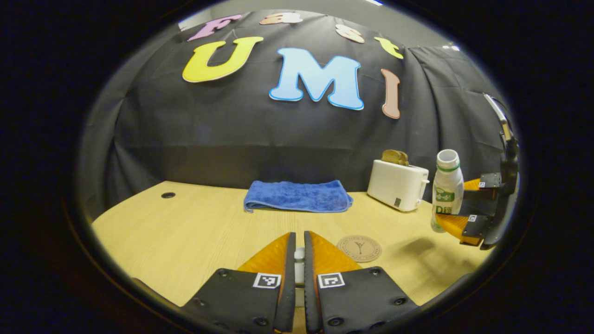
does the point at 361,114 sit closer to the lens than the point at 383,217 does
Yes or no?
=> No.
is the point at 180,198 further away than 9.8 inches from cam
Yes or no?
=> Yes.
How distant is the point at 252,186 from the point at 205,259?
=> About 14.3 inches.
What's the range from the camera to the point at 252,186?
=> About 20.5 inches.
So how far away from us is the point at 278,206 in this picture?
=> About 16.4 inches.
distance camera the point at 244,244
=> About 9.6 inches.
